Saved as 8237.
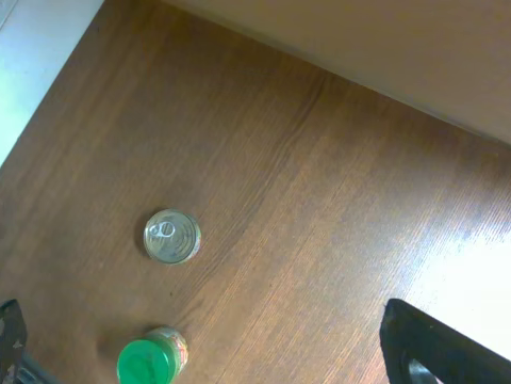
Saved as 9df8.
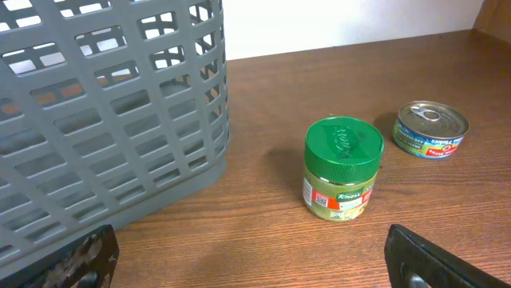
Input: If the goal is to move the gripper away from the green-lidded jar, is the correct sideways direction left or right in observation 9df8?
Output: left
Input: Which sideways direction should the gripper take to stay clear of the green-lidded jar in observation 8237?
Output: right
